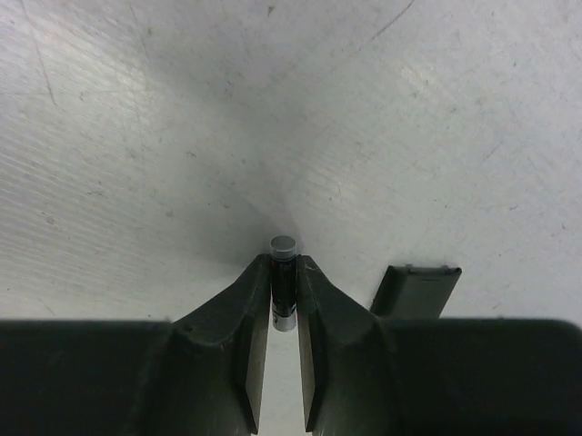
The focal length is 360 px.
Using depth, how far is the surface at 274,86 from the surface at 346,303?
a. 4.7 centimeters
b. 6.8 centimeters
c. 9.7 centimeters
b

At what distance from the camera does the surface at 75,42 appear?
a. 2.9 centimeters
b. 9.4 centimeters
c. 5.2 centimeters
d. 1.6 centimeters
b

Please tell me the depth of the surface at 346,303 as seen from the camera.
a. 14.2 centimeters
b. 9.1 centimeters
b

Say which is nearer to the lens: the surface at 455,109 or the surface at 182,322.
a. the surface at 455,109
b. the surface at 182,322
b

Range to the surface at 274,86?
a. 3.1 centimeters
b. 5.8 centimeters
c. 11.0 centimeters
c

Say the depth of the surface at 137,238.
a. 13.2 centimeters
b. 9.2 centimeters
a

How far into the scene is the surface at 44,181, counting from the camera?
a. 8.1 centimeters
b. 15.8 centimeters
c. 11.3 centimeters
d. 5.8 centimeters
c

